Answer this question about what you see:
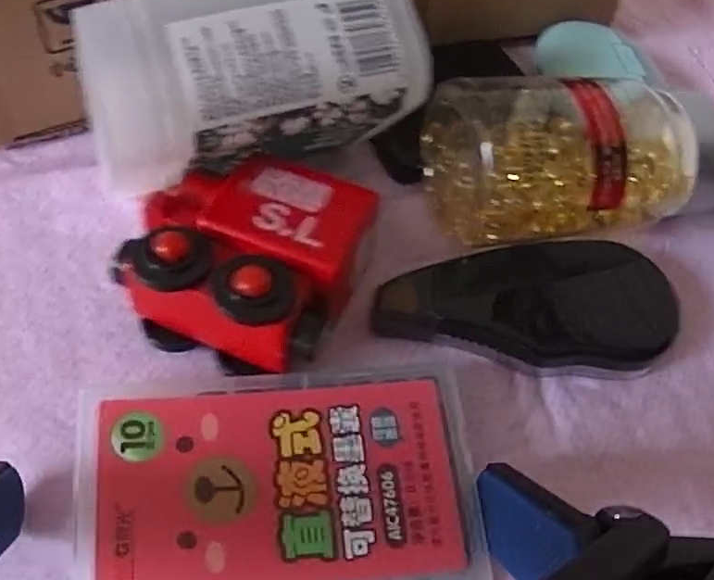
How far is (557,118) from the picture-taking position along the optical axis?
166mm

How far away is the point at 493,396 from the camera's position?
168 millimetres

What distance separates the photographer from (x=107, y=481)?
13.4cm

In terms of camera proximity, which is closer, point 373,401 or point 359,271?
point 373,401

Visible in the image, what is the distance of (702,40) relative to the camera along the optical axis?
286mm

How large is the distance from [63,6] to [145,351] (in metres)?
0.097

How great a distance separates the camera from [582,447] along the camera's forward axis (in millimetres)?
163

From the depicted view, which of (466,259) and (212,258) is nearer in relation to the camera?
(212,258)

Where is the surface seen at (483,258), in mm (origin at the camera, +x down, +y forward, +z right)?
(-8, 178, 33)

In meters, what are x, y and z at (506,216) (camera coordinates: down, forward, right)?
(-0.019, 0.174, 0.039)

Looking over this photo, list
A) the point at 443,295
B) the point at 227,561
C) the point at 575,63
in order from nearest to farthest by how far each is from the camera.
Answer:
1. the point at 227,561
2. the point at 443,295
3. the point at 575,63

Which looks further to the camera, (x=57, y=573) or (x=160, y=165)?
(x=160, y=165)

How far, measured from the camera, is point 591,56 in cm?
22.6

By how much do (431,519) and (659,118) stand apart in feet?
0.406

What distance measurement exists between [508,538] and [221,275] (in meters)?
0.080

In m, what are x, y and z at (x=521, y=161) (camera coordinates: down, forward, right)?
(-0.031, 0.165, 0.041)

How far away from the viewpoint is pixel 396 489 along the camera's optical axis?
0.141m

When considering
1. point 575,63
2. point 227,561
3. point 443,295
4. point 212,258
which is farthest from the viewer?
point 575,63

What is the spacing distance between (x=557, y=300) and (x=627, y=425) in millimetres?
37

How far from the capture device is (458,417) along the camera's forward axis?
6.04 inches

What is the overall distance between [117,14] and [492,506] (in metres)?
0.132

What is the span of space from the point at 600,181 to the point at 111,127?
0.120 m

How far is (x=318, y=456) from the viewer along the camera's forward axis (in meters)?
0.144
